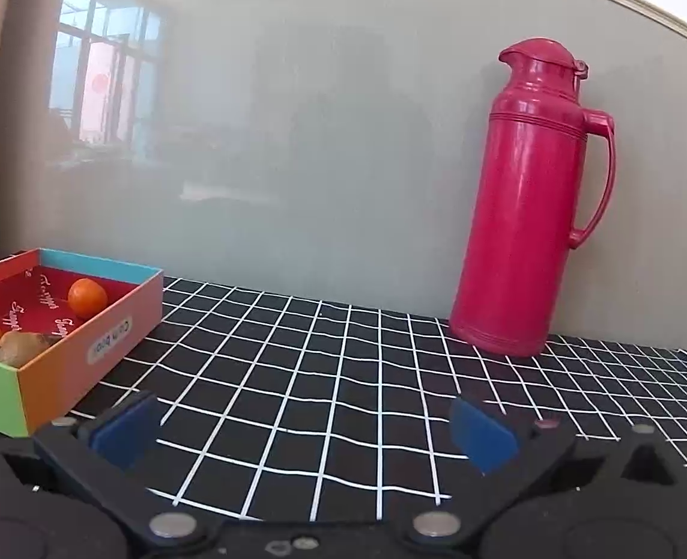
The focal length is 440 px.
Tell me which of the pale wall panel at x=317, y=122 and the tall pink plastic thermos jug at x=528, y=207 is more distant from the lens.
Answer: The pale wall panel
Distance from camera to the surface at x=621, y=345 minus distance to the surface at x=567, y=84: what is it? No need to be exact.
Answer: 15 cm
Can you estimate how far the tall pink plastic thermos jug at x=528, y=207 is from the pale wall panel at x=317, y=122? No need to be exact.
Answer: 30 cm
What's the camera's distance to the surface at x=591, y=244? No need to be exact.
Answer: 60 cm
